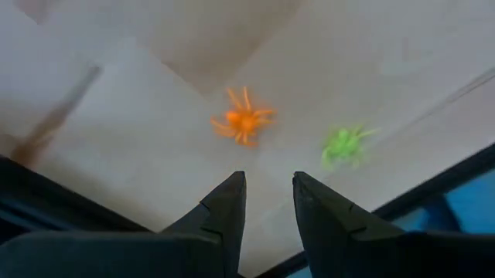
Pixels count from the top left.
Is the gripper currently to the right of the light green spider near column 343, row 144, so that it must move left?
no
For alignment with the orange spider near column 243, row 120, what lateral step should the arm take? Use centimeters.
1.3cm to the left
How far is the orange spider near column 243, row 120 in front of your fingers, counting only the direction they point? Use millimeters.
34mm
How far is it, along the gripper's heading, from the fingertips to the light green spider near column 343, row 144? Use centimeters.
4.2cm
